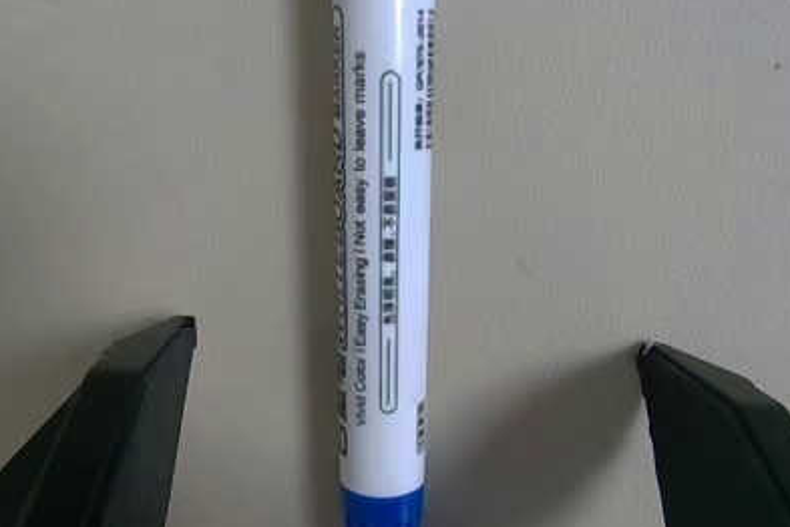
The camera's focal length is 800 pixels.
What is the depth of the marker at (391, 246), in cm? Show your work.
Real size ~ 1.4 cm
Edges: (338, 246), (429, 246)
Apparent size = 429 - 338 = 91 px
Depth = focal length * real size / apparent size = 800 * 1.4 / 91 = 12.3 cm
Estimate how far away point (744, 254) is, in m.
0.128
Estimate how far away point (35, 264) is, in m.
0.140
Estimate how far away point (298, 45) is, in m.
0.125
